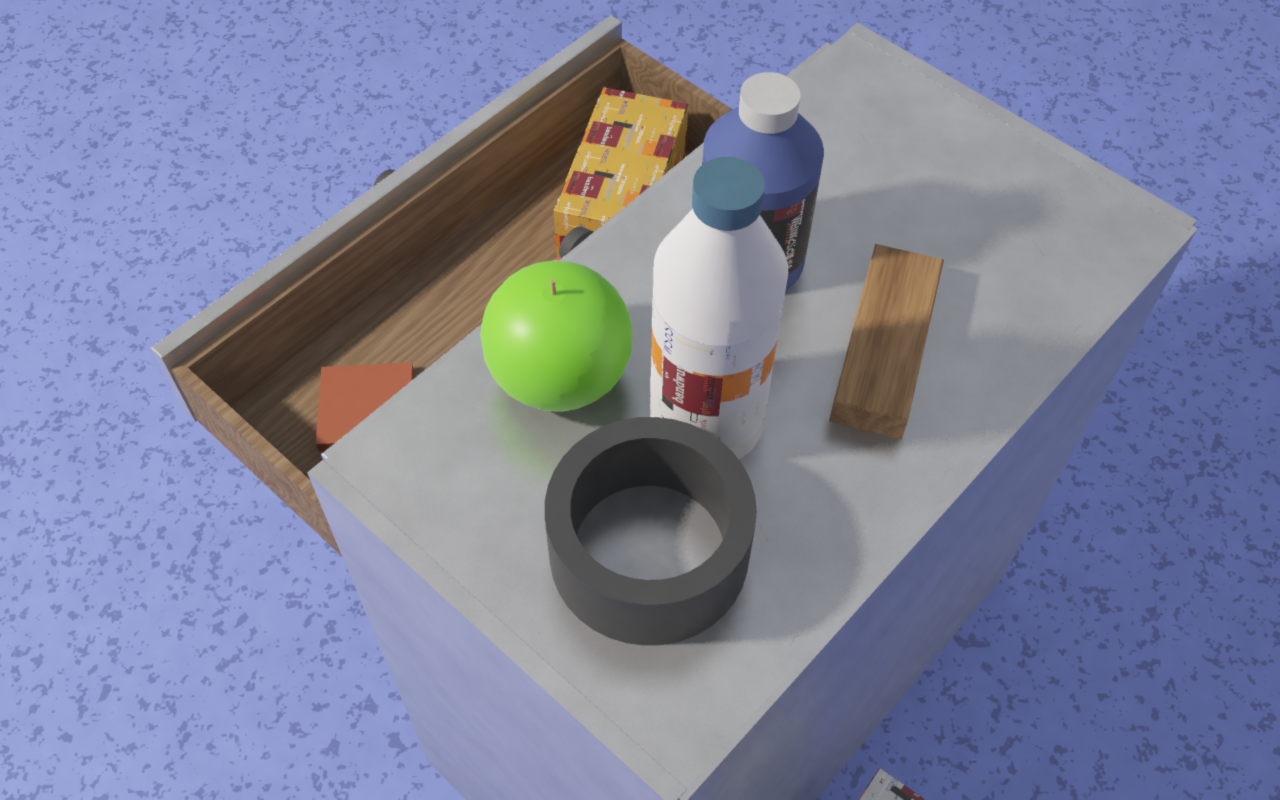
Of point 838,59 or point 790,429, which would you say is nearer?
point 790,429

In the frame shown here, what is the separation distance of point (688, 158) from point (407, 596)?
323 millimetres

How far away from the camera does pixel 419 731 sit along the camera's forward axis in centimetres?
100.3

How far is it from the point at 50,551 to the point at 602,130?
650 millimetres

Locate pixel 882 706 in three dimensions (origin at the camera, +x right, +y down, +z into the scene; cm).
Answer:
(19.2, 24.3, 103.2)

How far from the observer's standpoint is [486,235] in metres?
1.008

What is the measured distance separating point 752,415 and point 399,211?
15.44 inches

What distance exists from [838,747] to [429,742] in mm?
312

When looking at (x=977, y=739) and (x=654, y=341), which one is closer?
(x=654, y=341)

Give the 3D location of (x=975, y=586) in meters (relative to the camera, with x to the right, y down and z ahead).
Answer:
(0.266, 0.148, 1.033)

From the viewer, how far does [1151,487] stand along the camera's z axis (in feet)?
4.039

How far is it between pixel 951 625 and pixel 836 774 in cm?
15.6

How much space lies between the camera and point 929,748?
109.3 cm

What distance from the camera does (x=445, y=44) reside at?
1555mm

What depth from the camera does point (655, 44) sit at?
1.557 metres

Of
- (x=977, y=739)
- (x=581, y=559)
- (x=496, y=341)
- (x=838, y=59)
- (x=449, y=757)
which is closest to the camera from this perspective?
(x=581, y=559)

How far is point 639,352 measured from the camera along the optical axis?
0.722 m

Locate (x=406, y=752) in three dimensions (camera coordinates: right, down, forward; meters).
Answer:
(-0.195, 0.295, 1.088)

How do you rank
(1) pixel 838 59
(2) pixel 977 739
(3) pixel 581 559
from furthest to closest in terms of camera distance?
(2) pixel 977 739 → (1) pixel 838 59 → (3) pixel 581 559

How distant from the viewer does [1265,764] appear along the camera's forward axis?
3.567 ft

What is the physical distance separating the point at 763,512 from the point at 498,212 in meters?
0.444

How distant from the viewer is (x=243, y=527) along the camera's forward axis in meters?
1.201
